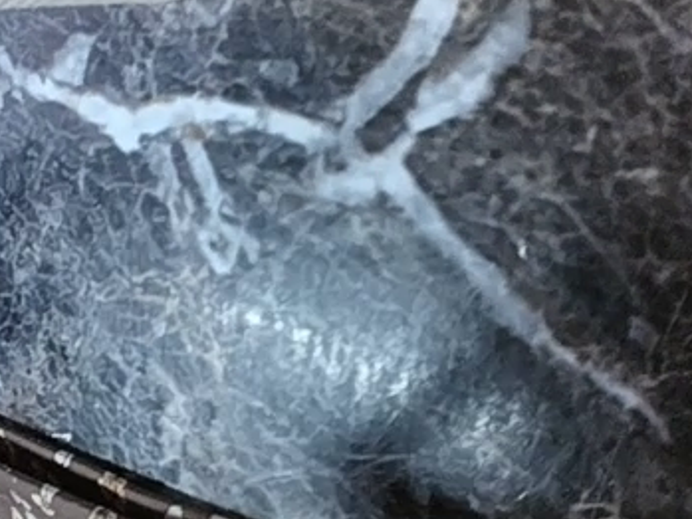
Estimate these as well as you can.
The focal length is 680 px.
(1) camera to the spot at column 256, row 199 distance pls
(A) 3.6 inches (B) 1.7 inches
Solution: (A)
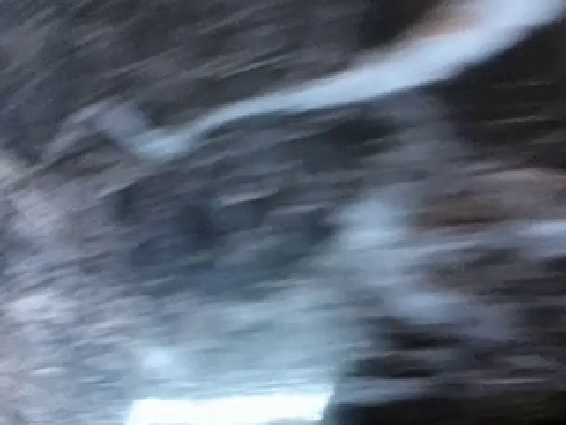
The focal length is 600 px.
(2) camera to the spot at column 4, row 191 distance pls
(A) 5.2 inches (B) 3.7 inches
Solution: (B)
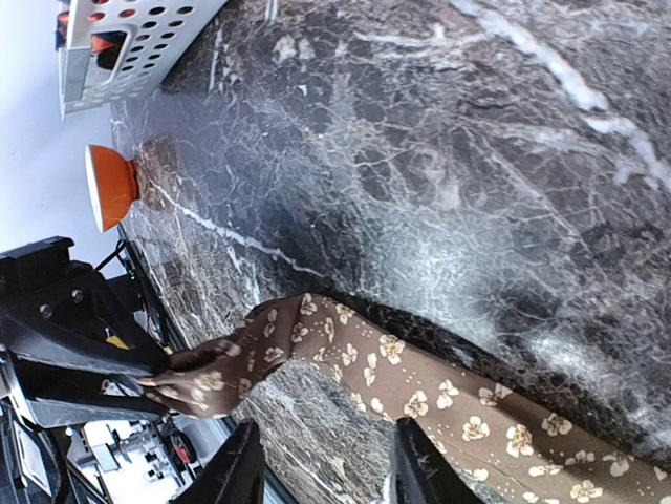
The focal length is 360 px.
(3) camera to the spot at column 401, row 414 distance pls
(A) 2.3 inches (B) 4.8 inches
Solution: (B)
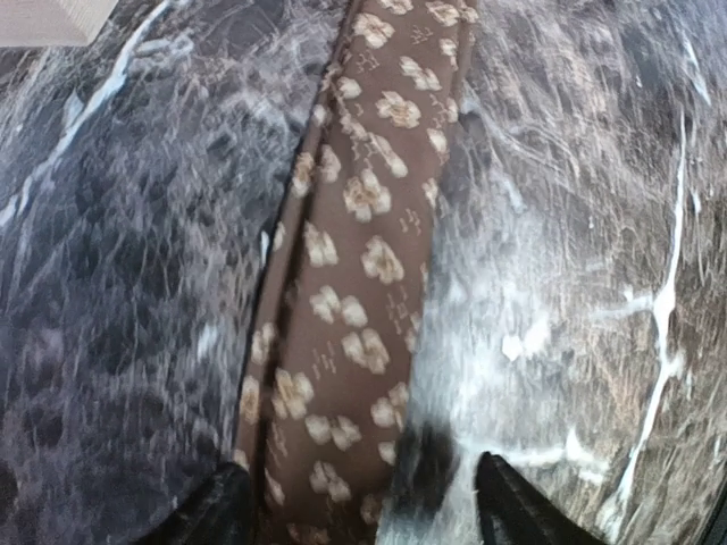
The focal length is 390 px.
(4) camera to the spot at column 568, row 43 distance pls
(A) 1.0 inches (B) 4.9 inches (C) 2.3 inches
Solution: (B)
